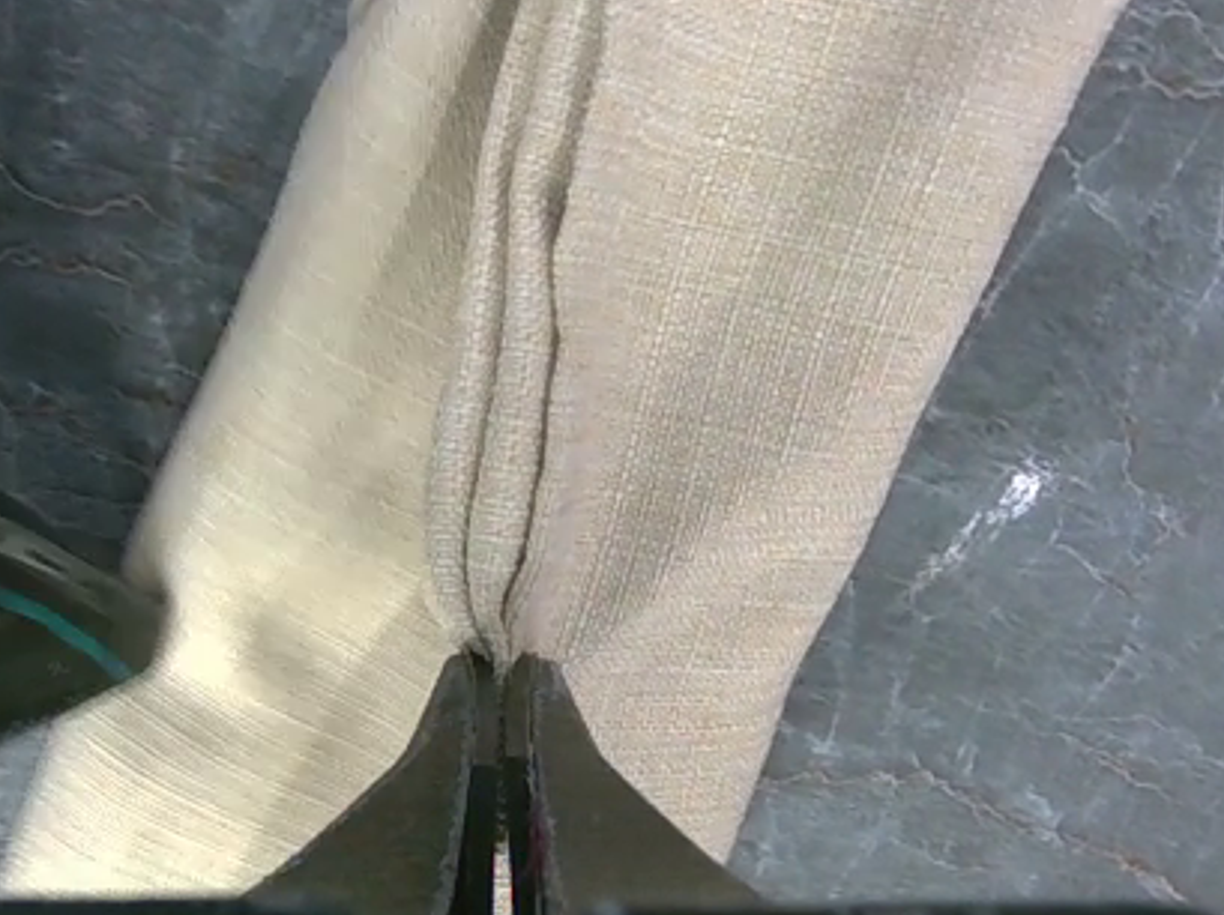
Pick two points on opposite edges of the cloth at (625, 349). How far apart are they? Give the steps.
Physical size ≈ 9.3 cm
Endpoints: (281, 195), (893, 469)
Size in pixels = √((893 − 281)² + (469 − 195)²) = 671 px
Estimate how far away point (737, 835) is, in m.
0.21
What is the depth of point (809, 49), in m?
0.15
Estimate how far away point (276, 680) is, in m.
0.18
